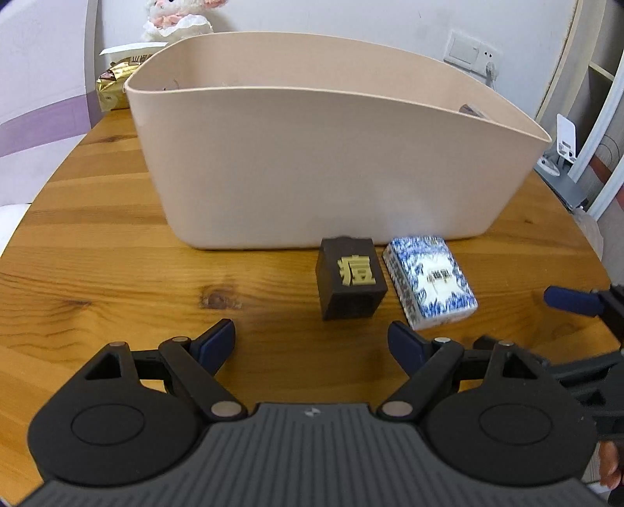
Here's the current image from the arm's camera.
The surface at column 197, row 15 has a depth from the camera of 38 cm.
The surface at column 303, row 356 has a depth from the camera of 16 cm.
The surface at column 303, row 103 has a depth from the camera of 11 cm.
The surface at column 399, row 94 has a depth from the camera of 30 cm.
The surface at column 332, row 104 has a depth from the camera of 11 cm.
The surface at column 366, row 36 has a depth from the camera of 49 cm.
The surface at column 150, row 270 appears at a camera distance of 18 cm.
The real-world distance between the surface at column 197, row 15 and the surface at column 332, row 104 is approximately 53 cm.
